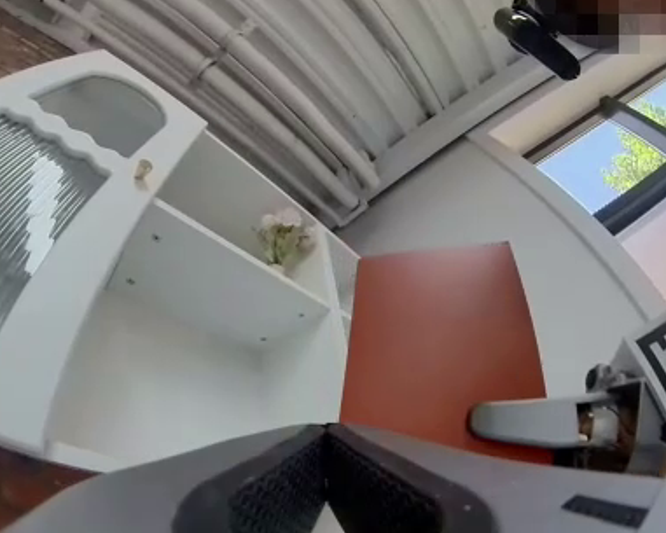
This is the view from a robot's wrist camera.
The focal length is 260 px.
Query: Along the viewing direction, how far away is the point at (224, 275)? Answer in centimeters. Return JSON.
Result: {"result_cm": 45.4}
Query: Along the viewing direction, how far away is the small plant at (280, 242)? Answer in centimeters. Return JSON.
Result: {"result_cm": 67.8}
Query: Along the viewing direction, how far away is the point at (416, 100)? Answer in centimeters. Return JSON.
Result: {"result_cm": 158.8}
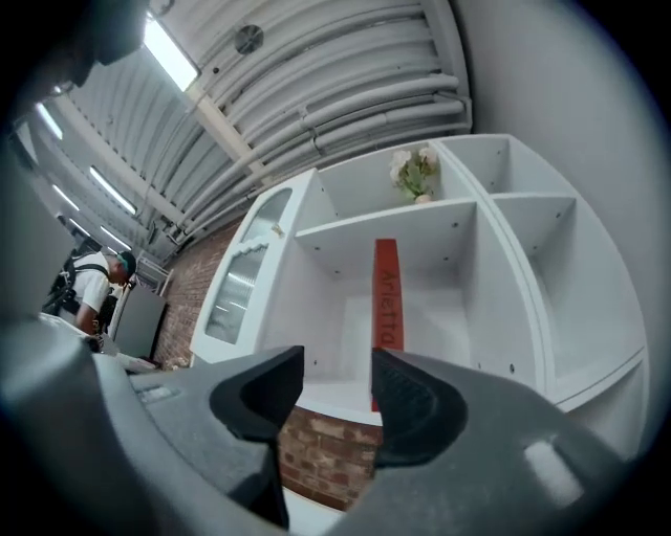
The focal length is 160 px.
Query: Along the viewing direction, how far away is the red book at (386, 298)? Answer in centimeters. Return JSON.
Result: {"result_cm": 22.2}
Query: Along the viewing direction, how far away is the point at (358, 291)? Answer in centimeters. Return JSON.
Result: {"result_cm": 50.9}
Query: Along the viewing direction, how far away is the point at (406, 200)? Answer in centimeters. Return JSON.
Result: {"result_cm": 57.4}
